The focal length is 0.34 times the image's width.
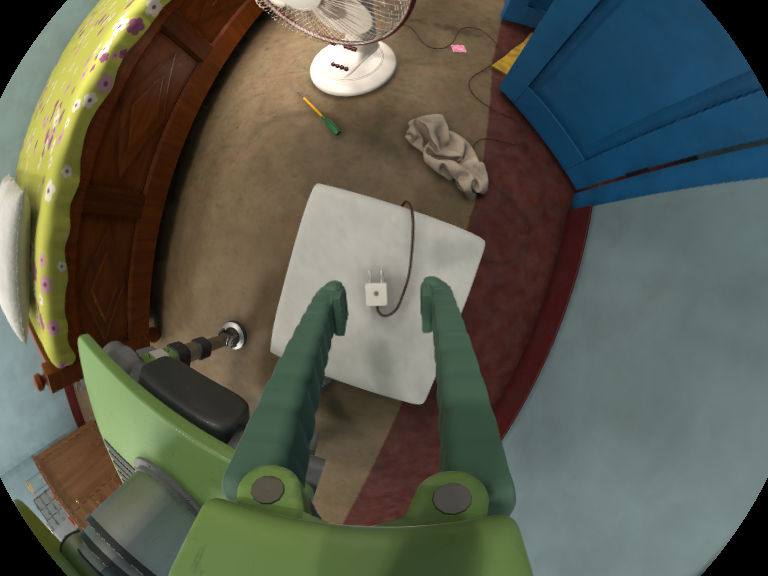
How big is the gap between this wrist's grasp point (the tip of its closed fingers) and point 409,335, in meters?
0.172

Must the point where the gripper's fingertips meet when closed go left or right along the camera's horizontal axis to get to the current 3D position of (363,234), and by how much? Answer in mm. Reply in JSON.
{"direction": "left", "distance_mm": 29}

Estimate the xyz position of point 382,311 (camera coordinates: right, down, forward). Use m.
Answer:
(-0.002, 0.035, 0.388)

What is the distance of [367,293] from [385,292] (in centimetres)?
2.5

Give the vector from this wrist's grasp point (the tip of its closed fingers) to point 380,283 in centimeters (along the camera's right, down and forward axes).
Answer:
(-0.4, -1.8, 11.5)

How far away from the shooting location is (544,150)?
2.068 feet

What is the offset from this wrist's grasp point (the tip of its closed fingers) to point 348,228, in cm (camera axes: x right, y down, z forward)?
(-5.1, -9.9, 13.2)

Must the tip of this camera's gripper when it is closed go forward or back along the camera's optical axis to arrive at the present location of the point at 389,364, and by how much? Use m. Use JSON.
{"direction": "forward", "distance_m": 0.157}

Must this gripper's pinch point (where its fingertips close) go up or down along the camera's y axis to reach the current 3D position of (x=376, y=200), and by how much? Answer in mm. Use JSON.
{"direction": "up", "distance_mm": 141}

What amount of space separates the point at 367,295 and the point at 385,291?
25 millimetres

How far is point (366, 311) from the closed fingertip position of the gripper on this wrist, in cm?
15.8

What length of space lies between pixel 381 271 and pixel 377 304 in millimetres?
45

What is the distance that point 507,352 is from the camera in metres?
0.719

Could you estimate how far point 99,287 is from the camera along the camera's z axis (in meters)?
0.425

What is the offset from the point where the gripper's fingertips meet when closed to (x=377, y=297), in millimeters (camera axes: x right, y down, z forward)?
(-8, 1, 117)

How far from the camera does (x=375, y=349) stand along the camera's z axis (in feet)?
1.282

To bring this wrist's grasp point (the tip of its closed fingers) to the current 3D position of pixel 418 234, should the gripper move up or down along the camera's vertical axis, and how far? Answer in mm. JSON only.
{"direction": "up", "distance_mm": 89}

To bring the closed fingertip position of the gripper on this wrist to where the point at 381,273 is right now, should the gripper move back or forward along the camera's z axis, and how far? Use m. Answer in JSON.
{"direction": "forward", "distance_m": 0.117}

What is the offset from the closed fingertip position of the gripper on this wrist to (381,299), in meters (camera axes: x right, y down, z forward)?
(-0.003, 0.003, 0.117)

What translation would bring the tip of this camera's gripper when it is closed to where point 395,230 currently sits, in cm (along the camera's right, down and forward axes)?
(1.7, -9.5, 12.9)
